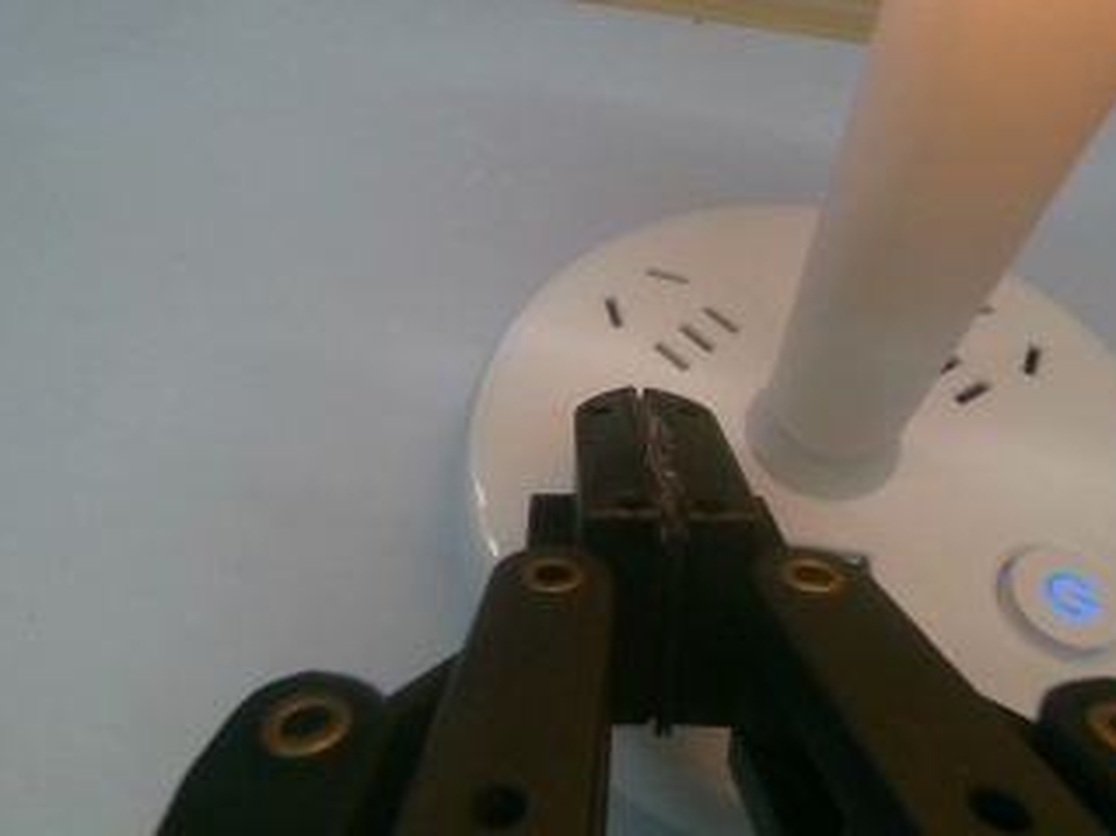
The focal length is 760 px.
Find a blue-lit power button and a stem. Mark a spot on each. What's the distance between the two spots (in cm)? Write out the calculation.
Blue-lit power button: at (1065, 592), depth ≈ 10.9 cm
Stem: at (939, 222), depth ≈ 7.8 cm
Gap across the image ≈ 5.7 cm
Depth gap = 10.9 − 7.8 = 3.1 cm
Total distance = √(gap across the image² + depth gap²) = √(5.7² + 3.1²) = 6.5 cm
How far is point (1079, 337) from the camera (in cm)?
14.0
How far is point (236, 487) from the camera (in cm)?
15.6
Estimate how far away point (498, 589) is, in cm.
7.0
